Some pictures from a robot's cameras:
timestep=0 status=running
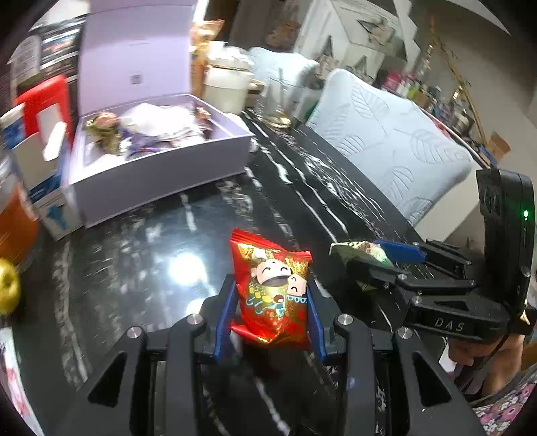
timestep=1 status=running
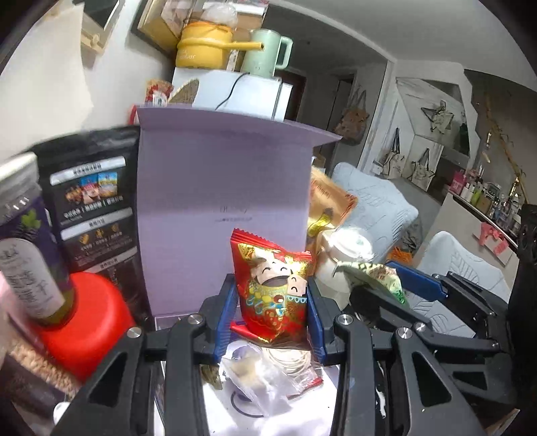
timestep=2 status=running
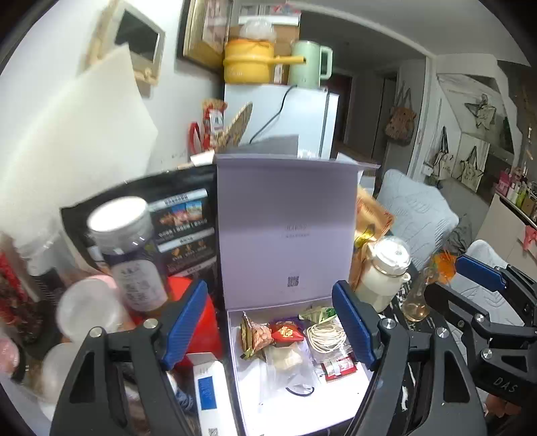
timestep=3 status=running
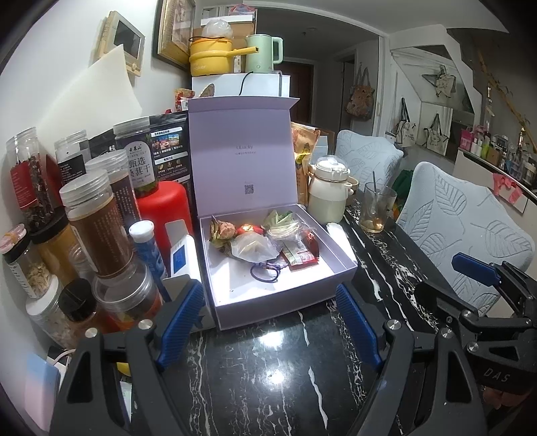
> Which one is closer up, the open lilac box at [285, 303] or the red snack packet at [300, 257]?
open lilac box
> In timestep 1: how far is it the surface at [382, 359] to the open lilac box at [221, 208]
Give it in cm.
21.0
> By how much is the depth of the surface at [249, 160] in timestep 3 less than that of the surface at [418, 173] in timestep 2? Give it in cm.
111.2
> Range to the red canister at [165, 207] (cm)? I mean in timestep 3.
27.3
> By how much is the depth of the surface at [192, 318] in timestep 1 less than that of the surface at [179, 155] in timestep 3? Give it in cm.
28.3
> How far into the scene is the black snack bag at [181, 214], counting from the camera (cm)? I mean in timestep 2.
25.3
